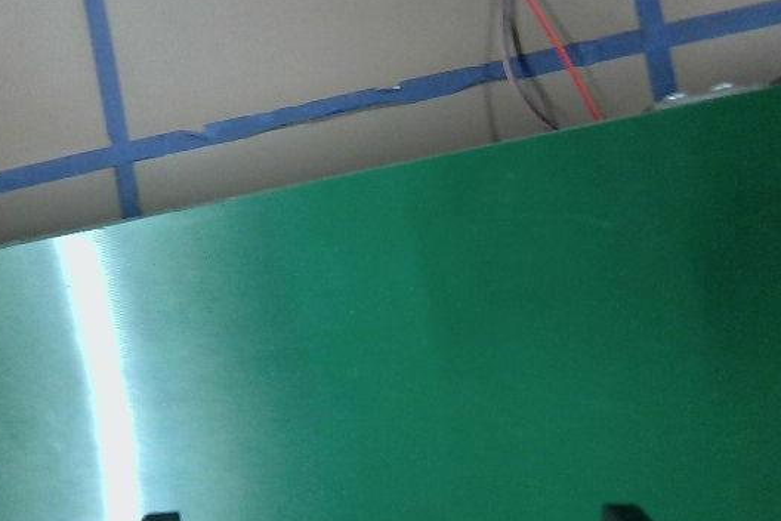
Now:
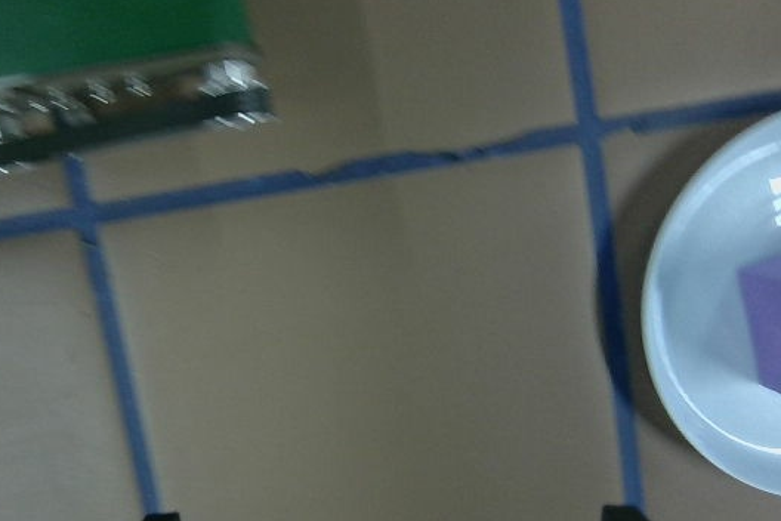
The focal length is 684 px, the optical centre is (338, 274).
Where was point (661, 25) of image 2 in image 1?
out of view
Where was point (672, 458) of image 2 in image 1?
out of view
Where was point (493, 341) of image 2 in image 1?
out of view
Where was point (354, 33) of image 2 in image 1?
out of view
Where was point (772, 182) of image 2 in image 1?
out of view
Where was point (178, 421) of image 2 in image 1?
out of view
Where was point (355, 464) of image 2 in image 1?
out of view
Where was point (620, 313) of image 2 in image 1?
out of view
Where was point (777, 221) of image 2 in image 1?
out of view
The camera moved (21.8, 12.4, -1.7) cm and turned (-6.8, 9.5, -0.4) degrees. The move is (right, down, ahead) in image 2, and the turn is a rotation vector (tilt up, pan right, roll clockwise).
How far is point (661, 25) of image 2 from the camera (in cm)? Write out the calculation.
Same point in image 1: out of view, so can't triangulate
Depth by eye: about 33.1 cm
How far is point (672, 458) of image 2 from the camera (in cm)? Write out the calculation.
Same point in image 1: out of view, so can't triangulate
Depth by eye: about 36.1 cm
